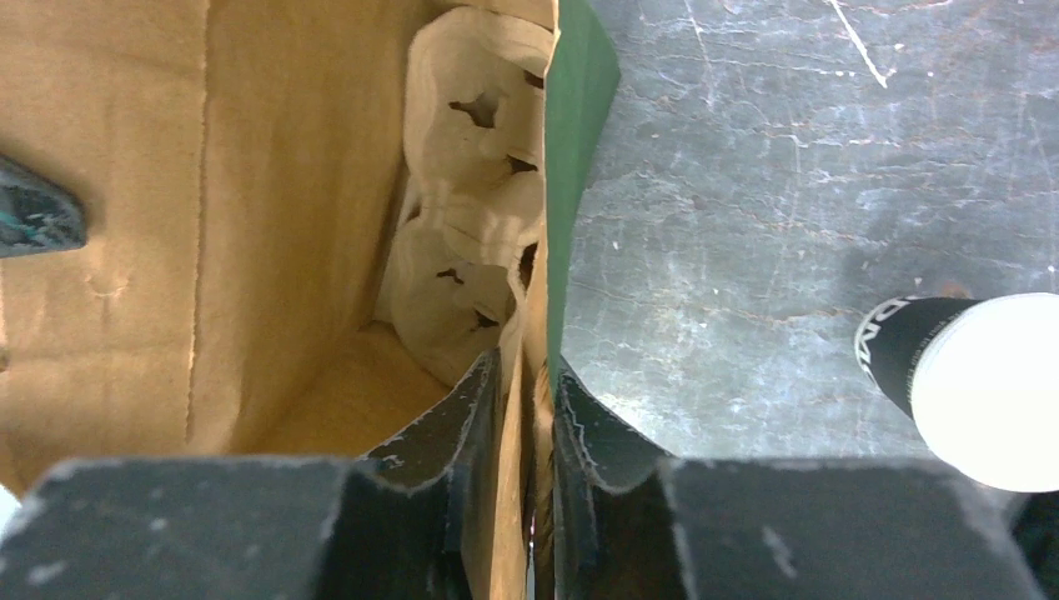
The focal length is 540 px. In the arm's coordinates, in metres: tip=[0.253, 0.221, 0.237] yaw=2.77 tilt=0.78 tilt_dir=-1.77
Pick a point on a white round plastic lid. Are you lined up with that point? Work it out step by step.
White round plastic lid: pixel (987, 371)
Where the gripper would land, going straight down: (579, 287)
Error right in the image ≈ 0.189 m
Error up in the image ≈ -0.025 m
Image right, in the arm's axes = (cos(yaw), sin(yaw)) = (cos(2.77), sin(2.77)) = (-0.932, 0.363)
Image up, in the arm's axes = (-sin(yaw), cos(yaw)) = (-0.363, -0.932)
Move = error right × image right + error up × image up = 0.189 × (-0.932, 0.363) + (-0.025) × (-0.363, -0.932) = (-0.167, 0.092) m
Target = tip + move = (0.253, 0.221) + (-0.167, 0.092) = (0.086, 0.313) m
Distance to move = √((-0.167)² + 0.092²) = 0.191 m
Lined up (within 0.02 m)? 0.191 ≥ 0.02, so no
